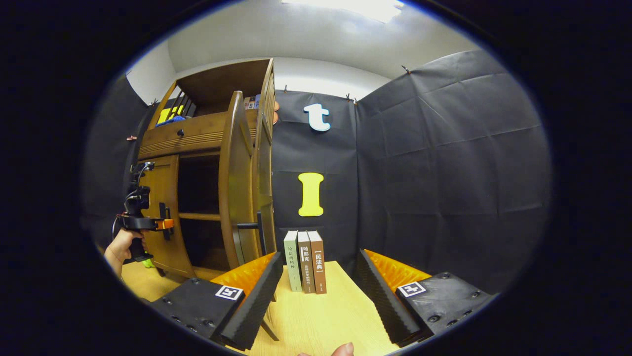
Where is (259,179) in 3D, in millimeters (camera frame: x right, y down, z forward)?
(-189, -10, 501)

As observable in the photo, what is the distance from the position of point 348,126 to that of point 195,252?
59.85 inches

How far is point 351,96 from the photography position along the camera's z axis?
4.350 ft

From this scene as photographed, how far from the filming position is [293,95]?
45.03 inches

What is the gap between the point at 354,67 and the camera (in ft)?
4.976

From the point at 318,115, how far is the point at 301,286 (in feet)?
4.055

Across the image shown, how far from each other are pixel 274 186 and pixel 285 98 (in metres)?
0.819

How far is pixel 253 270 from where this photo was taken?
0.104 meters

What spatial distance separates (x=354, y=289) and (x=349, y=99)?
1.569 m

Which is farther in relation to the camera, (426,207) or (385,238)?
(385,238)

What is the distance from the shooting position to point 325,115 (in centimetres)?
116.6

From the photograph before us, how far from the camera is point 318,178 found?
1.079m

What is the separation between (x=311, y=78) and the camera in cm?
128.4

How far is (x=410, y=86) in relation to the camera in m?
0.681

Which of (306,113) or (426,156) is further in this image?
(306,113)

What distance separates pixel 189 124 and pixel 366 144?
3.532 feet

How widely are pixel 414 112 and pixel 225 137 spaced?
935 millimetres

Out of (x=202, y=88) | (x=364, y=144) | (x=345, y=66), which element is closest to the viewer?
(x=202, y=88)

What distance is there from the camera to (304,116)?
1.122 meters

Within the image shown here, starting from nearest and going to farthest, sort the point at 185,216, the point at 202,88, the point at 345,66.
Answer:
the point at 185,216 < the point at 202,88 < the point at 345,66

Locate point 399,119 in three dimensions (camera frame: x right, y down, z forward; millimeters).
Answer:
(504, -427, 801)

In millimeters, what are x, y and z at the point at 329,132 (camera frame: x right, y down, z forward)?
(96, -422, 1147)

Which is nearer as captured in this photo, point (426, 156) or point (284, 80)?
point (426, 156)
